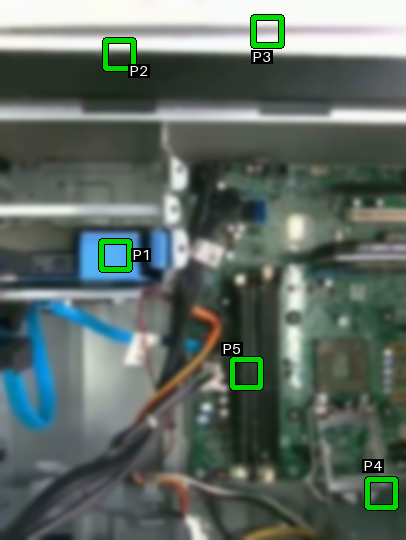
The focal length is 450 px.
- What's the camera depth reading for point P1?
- 200 millimeters
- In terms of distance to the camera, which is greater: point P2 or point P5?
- Point P5
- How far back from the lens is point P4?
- 338 millimeters
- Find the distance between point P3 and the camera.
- 375 millimeters
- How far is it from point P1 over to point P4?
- 283 millimeters
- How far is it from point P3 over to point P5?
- 278 millimeters
